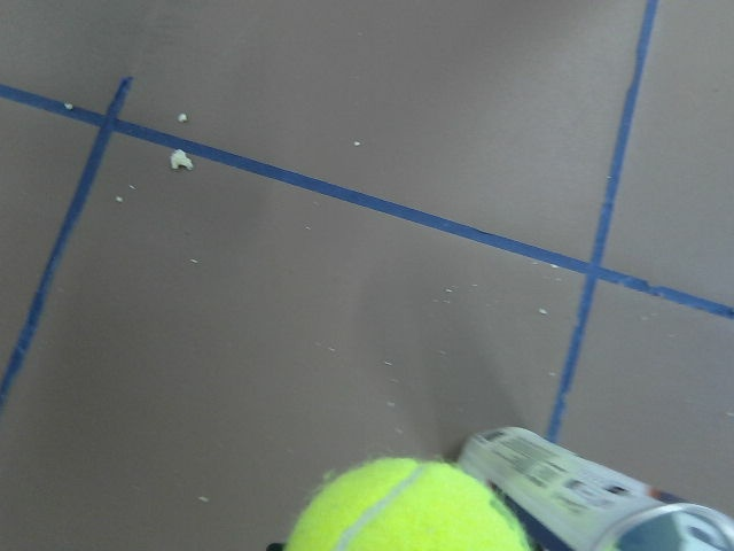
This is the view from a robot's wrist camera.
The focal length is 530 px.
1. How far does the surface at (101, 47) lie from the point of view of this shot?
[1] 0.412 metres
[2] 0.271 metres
1
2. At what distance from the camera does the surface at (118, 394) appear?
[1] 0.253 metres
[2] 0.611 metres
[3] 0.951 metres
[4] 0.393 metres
4
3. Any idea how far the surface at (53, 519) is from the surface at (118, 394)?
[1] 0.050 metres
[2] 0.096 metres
2
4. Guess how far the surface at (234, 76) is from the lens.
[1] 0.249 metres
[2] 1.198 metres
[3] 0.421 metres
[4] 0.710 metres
3
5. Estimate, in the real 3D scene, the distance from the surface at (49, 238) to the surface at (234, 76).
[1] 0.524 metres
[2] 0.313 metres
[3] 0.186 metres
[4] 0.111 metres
3
